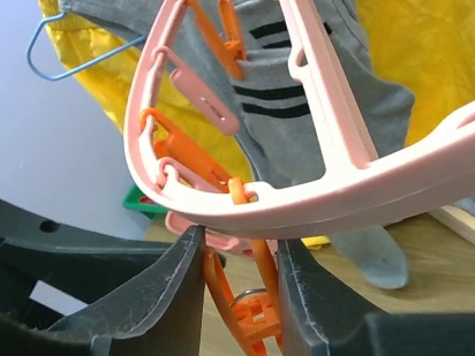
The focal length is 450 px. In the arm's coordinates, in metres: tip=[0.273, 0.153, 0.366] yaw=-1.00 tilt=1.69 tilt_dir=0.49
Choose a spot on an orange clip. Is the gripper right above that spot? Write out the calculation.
Orange clip: pixel (179, 146)
Spot straight below the gripper: (241, 237)
Gap right in the picture ≈ -0.034 m
Gap up in the picture ≈ 0.067 m
Picture right, in the arm's axes = (cos(yaw), sin(yaw)) = (cos(-1.00), sin(-1.00)) = (0.540, -0.841)
Picture up, in the arm's axes = (-sin(yaw), cos(yaw)) = (0.841, 0.540)
Move = gap right × picture right + gap up × picture up = -0.034 × (0.540, -0.841) + 0.067 × (0.841, 0.540) = (0.038, 0.065) m
Goal = tip + move = (0.273, 0.153) + (0.038, 0.065) = (0.311, 0.218) m
Distance to move = √(0.038² + 0.065²) = 0.075 m
Lined up (within 0.02 m)? 0.075 ≥ 0.02, so no
